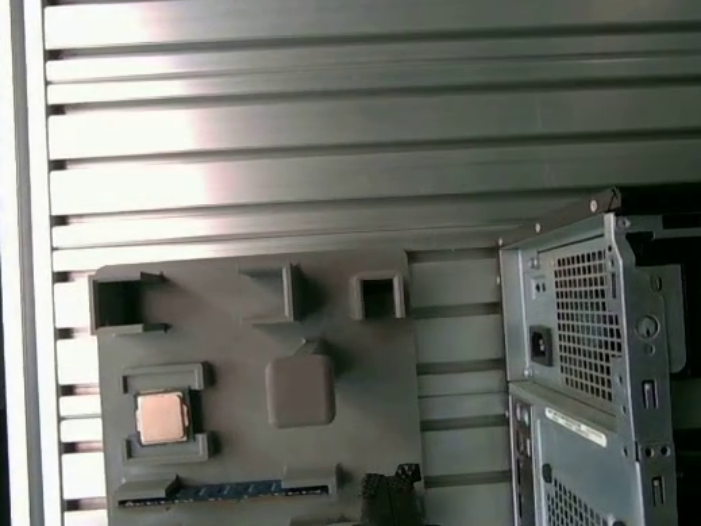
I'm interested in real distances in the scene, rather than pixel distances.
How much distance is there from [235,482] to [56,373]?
14.8 centimetres

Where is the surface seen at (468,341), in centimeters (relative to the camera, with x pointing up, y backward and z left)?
(-5.6, -37.9, -8.4)

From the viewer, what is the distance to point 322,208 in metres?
0.385

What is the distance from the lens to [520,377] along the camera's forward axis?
14.38 inches

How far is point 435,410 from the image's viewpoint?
0.375 meters

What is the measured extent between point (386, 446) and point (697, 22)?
38.4cm

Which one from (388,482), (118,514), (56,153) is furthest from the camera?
(56,153)

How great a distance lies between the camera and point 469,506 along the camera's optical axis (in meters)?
0.370

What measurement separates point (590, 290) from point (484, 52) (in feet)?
0.690

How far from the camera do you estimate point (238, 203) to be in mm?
384

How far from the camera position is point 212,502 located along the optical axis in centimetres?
36.1

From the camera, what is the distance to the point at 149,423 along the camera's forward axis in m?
0.351

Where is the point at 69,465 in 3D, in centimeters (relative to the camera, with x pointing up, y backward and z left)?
(-14.2, -36.8, 19.7)

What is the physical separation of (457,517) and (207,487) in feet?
0.575

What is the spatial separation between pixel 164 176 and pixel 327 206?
11.8 centimetres

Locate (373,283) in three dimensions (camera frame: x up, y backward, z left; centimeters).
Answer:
(-1.3, -34.4, -1.5)

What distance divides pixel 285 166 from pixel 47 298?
7.56 inches

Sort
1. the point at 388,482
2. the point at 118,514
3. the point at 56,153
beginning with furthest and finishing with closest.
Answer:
the point at 56,153
the point at 118,514
the point at 388,482

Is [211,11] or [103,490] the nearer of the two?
[103,490]

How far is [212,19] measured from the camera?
394 millimetres

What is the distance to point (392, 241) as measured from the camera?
38.3cm

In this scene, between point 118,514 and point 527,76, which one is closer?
point 118,514

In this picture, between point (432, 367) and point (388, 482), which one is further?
point (432, 367)
